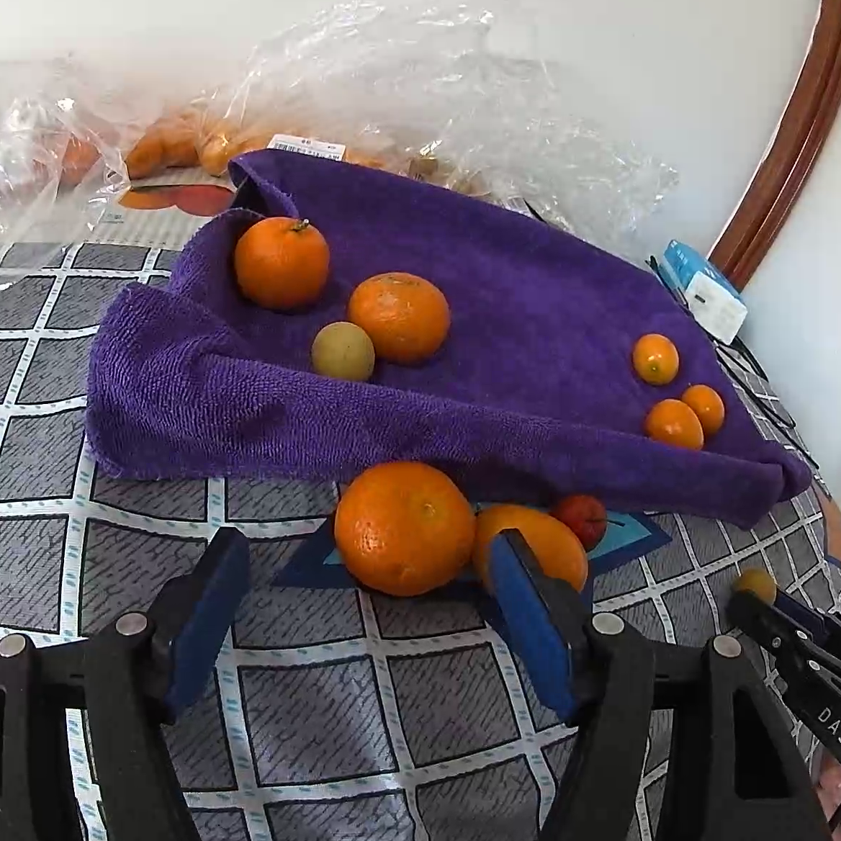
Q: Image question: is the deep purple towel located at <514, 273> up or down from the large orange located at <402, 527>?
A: up
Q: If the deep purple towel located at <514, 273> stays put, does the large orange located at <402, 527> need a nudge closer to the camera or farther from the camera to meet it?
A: farther
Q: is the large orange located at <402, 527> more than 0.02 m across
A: yep
